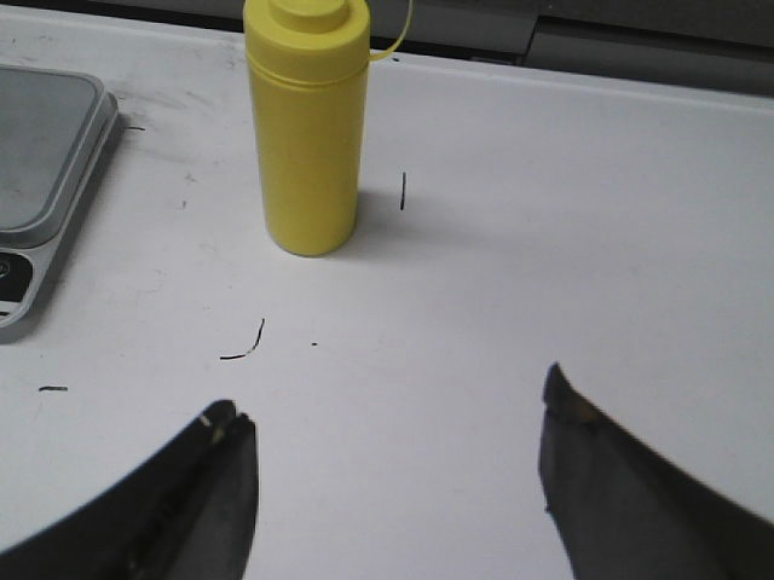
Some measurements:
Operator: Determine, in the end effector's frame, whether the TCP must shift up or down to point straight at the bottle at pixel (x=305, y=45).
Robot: up
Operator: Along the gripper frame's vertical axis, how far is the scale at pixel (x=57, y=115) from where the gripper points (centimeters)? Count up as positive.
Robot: 3.0
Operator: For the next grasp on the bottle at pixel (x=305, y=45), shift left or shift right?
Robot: left
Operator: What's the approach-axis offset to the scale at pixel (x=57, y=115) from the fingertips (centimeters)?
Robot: 31.6
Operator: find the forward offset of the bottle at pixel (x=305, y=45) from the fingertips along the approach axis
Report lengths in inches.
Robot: 7.6
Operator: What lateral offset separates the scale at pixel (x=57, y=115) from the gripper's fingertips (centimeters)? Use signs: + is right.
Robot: -22.4
